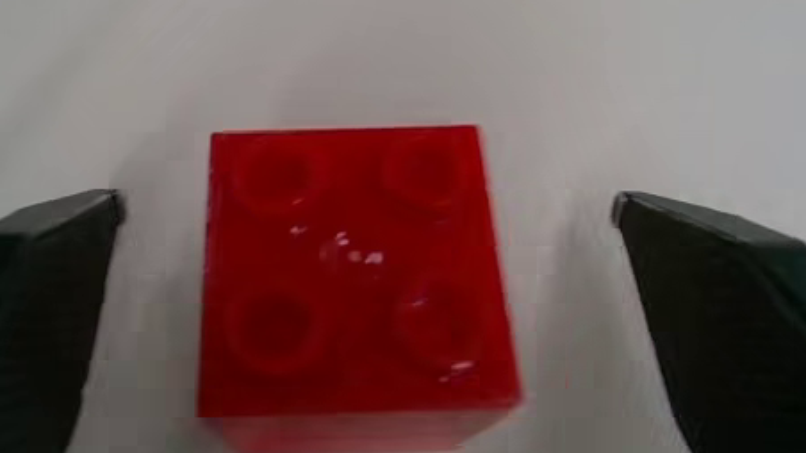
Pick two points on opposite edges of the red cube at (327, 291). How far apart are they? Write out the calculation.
Real span ≈ 3.3 cm
Edges: (202, 295), (503, 287)
Span in pixels = √((503 − 202)² + (295 − 287)²) = 301 px
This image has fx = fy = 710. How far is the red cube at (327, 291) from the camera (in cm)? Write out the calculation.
Depth = focal length × real span ÷ span in pixels = 710 × 3.3 ÷ 301 = 7.8 cm
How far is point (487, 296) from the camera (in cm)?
7.7
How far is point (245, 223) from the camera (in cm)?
8.0
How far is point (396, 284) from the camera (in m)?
0.08
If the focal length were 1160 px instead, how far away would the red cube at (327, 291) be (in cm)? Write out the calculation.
Depth = focal length × real span ÷ span in pixels = 1160 × 3.3 ÷ 301 = 12.7 cm
